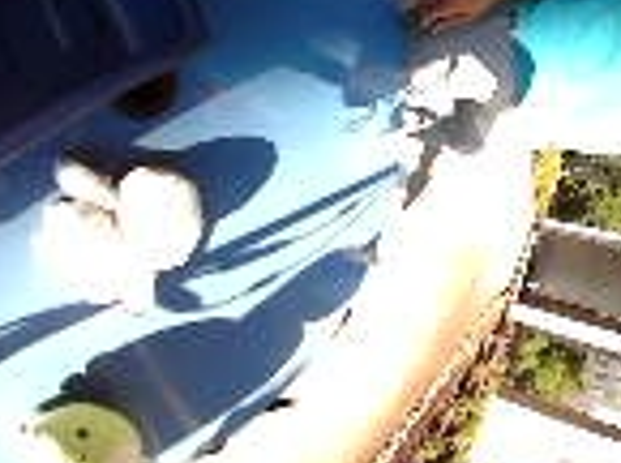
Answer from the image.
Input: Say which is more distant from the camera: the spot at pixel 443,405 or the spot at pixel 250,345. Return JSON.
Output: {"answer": "spot at pixel 443,405"}
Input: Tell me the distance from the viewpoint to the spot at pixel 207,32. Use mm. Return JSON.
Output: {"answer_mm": 187}
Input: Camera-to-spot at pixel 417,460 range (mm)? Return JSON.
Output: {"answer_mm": 4570}
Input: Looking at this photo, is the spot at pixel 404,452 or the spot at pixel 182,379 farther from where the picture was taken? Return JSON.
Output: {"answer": "spot at pixel 404,452"}
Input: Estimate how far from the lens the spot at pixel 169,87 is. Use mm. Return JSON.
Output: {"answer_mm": 273}
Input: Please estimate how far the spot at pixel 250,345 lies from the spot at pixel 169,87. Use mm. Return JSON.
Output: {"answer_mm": 355}
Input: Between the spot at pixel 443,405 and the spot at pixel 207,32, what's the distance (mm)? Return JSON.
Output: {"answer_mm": 6400}
